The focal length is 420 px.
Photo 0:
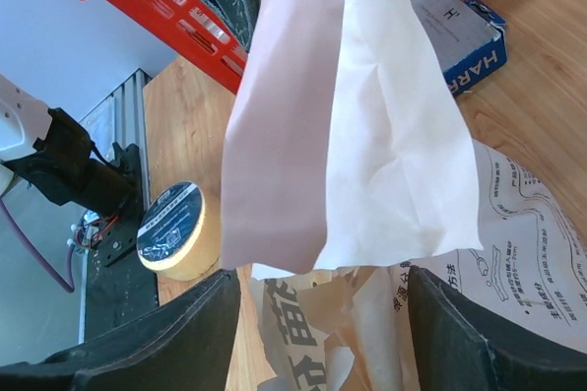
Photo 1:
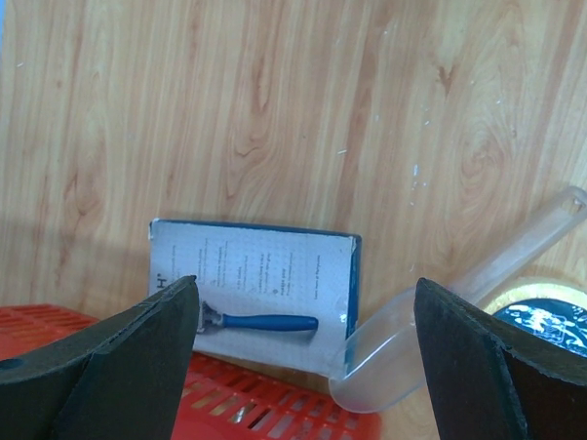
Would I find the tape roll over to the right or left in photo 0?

left

